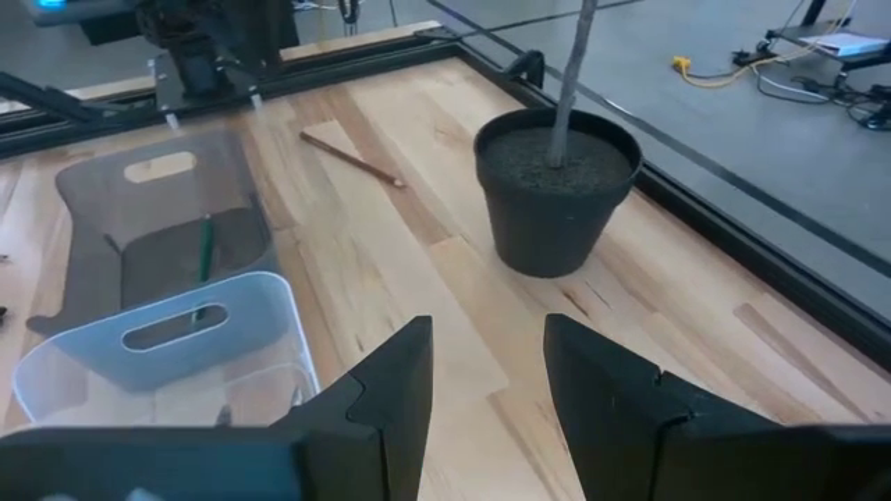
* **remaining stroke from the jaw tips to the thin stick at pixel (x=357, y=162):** 16.0 inches.
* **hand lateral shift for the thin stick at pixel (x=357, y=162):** Left 4.3 inches.
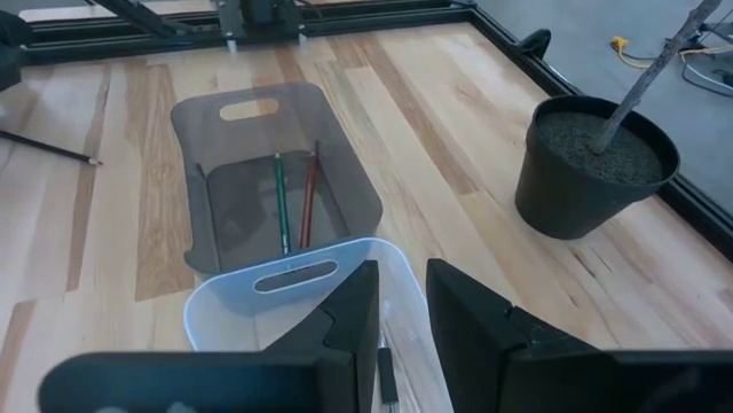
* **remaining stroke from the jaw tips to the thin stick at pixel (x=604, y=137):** 8.7 inches.
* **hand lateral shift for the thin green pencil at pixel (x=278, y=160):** Left 4.3 inches.
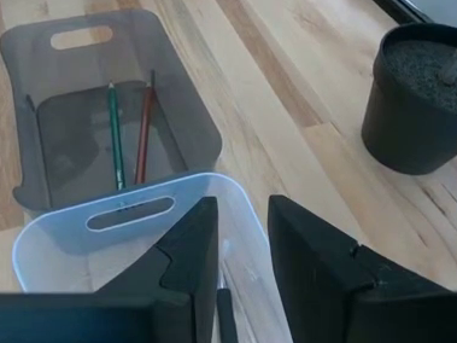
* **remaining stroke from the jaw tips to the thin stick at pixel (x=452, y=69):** 8.8 inches.
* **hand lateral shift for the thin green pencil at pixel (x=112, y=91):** Left 4.2 inches.
